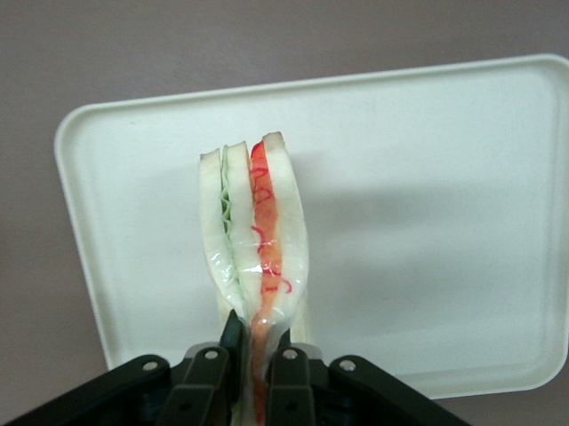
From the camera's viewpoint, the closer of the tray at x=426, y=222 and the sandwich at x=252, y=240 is the sandwich.
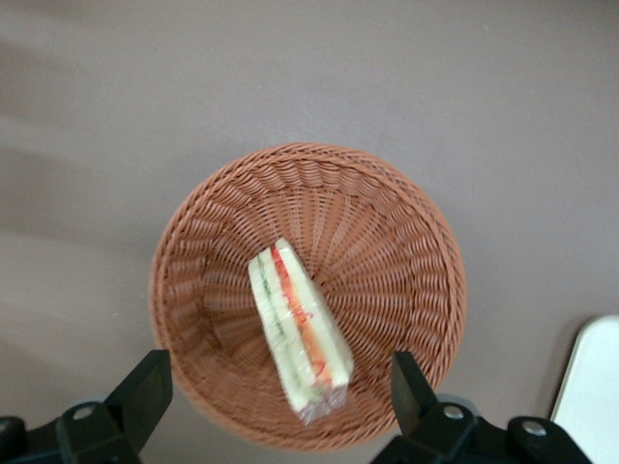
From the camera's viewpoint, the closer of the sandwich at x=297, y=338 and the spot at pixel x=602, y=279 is the sandwich at x=297, y=338.
